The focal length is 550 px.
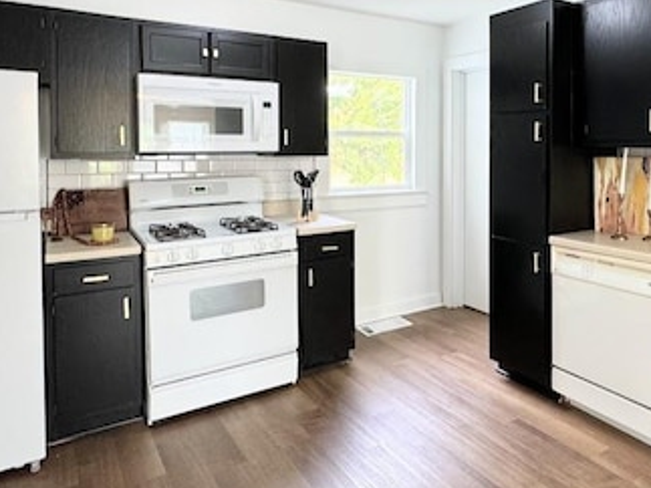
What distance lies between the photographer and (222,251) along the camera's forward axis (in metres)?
3.27

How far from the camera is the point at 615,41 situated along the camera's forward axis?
8.73 ft

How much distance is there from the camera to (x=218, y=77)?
3497 millimetres

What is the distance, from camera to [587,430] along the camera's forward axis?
2874mm

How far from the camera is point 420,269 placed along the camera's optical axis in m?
4.97

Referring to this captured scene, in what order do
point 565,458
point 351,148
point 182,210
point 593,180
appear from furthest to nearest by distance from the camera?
point 351,148, point 182,210, point 593,180, point 565,458

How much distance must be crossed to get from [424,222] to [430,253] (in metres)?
0.29

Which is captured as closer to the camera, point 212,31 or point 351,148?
point 212,31

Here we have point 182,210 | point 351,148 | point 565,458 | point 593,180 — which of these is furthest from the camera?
point 351,148

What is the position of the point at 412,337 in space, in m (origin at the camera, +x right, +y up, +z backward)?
(0.70, -0.69, -4.35)

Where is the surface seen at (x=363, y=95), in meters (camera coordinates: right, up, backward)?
(0.34, 1.26, -4.50)

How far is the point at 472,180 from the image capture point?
4.77 metres

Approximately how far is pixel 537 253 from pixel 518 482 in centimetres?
123

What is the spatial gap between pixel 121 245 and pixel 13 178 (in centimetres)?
69

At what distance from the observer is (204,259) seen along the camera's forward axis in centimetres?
322

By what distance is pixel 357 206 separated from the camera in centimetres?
455

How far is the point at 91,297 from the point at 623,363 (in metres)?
2.70

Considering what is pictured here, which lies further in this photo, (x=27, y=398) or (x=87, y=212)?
(x=87, y=212)

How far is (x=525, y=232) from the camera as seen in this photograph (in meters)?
3.20

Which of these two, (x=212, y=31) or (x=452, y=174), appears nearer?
(x=212, y=31)

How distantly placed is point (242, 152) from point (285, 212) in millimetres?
675

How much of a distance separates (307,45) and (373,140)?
3.72 ft

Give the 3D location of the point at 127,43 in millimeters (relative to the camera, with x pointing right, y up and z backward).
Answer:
(-1120, 1183, -3253)
